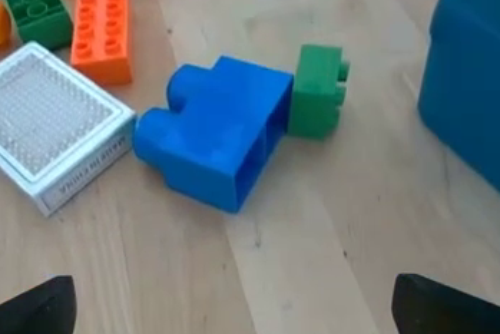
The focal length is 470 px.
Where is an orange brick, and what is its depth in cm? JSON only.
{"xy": [101, 26], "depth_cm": 26.6}
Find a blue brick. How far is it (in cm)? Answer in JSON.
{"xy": [212, 134], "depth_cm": 20.1}
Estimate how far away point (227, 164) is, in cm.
19.2
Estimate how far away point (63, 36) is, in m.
0.279
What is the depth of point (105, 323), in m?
0.195
